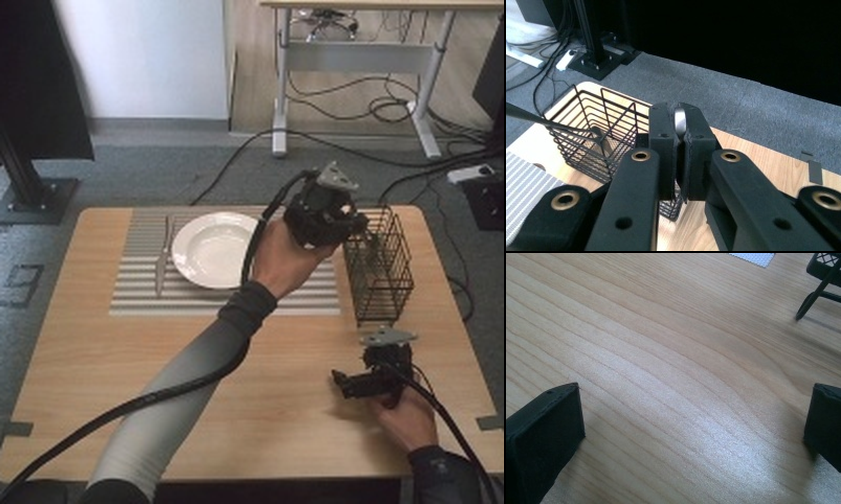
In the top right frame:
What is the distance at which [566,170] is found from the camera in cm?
38.4

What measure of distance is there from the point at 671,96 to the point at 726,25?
1.724 ft

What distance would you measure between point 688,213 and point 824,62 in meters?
1.088

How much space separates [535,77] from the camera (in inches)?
57.23

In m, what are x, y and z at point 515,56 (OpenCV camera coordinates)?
(-1.155, -0.500, 1.569)

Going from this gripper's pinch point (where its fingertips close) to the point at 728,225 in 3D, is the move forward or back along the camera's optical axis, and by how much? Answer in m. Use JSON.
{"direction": "back", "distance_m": 0.037}

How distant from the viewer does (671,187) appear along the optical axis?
90 mm

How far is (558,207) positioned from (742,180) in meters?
0.050

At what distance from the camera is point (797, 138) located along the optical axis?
1.316 metres

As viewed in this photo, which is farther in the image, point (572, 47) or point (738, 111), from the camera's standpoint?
point (572, 47)

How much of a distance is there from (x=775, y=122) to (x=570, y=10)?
1.670 metres

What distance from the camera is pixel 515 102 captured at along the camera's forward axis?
130.8 cm

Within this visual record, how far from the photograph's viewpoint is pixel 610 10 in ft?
4.970

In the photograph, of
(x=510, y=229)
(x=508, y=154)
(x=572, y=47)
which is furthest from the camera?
(x=572, y=47)

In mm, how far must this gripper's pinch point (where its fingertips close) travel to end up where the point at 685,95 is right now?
1384

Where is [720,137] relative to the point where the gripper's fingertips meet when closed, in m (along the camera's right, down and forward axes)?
(0.091, 0.022, 0.342)

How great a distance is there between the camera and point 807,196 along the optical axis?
6.2 cm

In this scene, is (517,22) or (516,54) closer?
(516,54)

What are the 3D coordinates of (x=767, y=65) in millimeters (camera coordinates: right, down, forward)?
(483, -312, 1209)

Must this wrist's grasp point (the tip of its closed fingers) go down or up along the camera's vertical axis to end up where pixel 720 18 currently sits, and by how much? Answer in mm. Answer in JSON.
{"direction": "up", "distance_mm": 529}

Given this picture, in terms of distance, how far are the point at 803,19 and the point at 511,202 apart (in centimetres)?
119.5

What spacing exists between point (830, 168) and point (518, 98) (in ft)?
5.872

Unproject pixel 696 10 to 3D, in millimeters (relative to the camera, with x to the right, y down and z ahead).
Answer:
(112, -577, 1150)

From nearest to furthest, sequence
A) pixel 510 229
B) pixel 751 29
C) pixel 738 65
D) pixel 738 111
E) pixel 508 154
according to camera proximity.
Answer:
1. pixel 510 229
2. pixel 508 154
3. pixel 751 29
4. pixel 738 65
5. pixel 738 111

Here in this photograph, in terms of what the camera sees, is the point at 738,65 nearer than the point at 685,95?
Yes

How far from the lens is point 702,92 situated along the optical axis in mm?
1509

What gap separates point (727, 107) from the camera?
4.722ft
